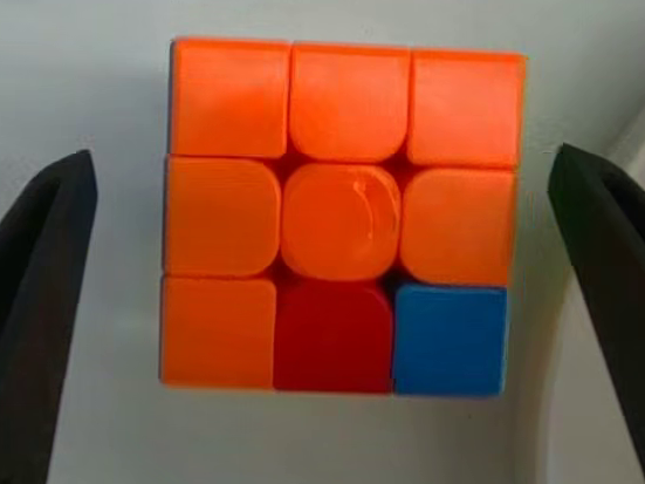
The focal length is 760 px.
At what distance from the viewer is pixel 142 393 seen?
6.96 inches

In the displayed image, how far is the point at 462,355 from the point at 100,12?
4.33 inches

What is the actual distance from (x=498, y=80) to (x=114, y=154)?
0.296ft

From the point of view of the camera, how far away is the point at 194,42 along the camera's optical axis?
0.117 m

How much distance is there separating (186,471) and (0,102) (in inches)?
3.79

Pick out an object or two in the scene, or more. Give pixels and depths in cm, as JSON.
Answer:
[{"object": "cube", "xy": [340, 218], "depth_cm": 12.1}]

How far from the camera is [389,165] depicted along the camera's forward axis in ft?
0.402

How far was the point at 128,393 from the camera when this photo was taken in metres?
0.176

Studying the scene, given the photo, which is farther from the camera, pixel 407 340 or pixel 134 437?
pixel 134 437

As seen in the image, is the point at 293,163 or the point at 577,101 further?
the point at 577,101

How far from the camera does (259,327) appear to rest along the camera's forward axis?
122 millimetres

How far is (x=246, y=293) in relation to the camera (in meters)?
0.121

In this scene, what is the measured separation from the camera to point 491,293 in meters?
0.125

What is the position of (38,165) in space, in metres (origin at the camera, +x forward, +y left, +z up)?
(0.169, 0.066, 0.018)

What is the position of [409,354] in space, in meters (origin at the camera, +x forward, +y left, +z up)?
(0.125, -0.014, -0.018)

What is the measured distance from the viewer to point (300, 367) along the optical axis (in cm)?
12.4

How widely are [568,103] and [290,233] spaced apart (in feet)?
0.304

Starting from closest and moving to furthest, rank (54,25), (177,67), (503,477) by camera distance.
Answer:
(177,67) → (54,25) → (503,477)
